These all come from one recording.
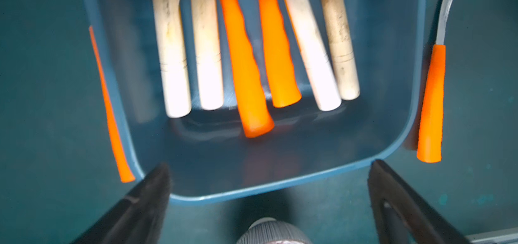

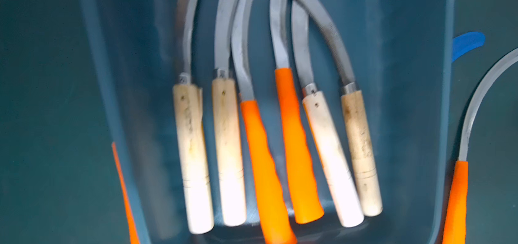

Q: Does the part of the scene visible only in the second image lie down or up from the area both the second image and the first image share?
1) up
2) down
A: 1
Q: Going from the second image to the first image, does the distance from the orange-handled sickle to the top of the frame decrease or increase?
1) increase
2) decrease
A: 2
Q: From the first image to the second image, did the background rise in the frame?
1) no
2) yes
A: 1
